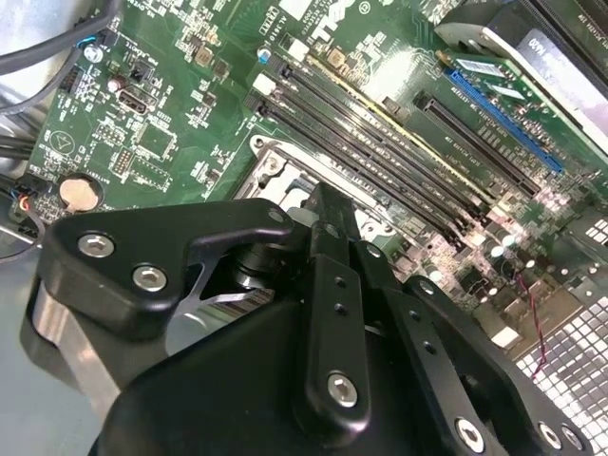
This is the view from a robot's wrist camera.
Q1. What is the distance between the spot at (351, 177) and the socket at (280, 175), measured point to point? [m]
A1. 0.041m.

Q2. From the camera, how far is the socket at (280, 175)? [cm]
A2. 20.7cm.

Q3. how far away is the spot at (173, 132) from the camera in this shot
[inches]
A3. 7.9in.

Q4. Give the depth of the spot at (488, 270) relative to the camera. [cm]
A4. 25.5cm.

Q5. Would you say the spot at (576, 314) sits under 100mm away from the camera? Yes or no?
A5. No.

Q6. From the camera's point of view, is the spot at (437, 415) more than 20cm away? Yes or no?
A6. No.

